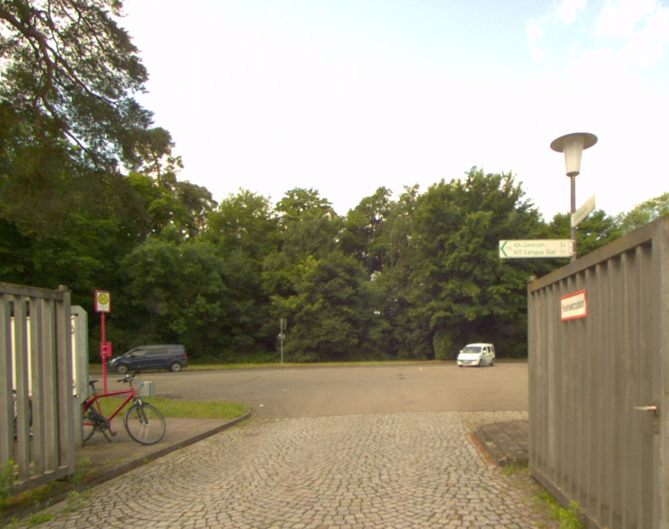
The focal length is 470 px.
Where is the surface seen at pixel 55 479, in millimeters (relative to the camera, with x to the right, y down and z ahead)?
(-3144, 2430, 5327)

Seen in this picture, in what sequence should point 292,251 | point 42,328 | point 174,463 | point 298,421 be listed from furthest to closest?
point 292,251 > point 298,421 > point 174,463 > point 42,328

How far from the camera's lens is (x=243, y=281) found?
49.0 metres

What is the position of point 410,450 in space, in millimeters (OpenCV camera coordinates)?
(1213, 2970, 7038)

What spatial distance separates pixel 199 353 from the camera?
4763 cm

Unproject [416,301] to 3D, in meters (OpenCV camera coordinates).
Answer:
(8.09, 3.52, 44.97)

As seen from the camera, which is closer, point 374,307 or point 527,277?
point 527,277

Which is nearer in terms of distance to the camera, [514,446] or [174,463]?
[514,446]

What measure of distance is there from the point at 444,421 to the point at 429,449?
2853 millimetres

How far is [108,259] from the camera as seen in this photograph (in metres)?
42.5

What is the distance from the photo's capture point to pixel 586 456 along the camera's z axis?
322cm

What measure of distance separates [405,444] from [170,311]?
141 feet

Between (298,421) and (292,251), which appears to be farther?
(292,251)

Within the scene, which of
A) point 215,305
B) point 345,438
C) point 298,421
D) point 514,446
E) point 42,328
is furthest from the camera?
point 215,305

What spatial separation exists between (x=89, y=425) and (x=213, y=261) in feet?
124

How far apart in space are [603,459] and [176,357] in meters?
32.4

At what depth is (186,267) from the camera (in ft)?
134

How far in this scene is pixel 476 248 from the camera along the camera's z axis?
40.9m

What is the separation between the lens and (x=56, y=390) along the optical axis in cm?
550

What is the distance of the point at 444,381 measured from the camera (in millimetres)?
20454

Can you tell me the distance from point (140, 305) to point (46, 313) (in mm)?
41637

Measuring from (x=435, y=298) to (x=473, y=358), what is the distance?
17.4 m

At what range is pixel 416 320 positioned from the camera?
48.5 meters
